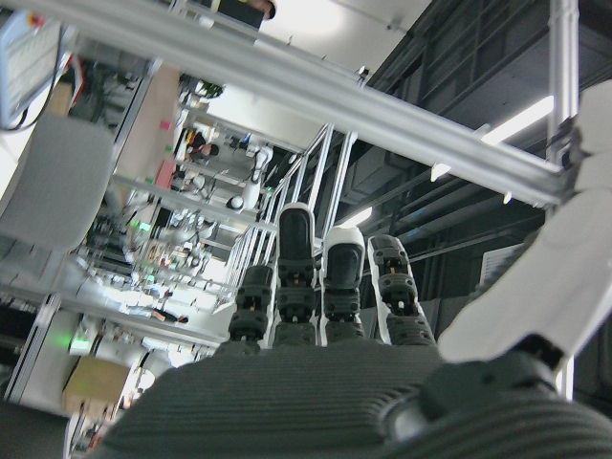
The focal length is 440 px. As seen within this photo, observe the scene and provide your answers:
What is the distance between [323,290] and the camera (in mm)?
223

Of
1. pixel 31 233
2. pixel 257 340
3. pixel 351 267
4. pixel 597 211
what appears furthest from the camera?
pixel 31 233

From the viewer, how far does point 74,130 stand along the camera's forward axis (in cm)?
136.5

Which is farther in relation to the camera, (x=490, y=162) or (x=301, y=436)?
(x=490, y=162)

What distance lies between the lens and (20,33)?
2.624 ft

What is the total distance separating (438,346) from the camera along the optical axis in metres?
0.111

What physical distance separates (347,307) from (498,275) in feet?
0.370

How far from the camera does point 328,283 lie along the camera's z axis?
226 millimetres

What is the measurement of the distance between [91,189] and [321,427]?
148.2 centimetres

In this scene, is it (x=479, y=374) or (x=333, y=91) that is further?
(x=333, y=91)

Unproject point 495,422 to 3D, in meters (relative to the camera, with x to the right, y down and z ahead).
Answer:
(0.035, 0.035, 0.082)

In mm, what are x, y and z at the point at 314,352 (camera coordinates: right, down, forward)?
(2, 31, 115)

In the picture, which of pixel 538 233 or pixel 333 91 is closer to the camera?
pixel 538 233

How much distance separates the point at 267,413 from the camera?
0.323ft

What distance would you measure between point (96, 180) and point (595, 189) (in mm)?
1490

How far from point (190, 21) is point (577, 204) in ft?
1.655

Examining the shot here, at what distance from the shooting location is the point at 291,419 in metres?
0.097

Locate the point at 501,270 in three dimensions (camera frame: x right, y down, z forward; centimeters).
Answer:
(5.2, 1.0, 11.8)

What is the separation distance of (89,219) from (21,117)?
1.601 ft

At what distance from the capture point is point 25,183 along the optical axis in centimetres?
133.2

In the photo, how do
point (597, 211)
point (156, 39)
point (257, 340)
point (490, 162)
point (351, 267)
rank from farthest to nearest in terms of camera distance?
1. point (490, 162)
2. point (156, 39)
3. point (351, 267)
4. point (257, 340)
5. point (597, 211)

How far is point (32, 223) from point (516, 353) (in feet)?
5.026

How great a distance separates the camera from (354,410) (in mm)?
98
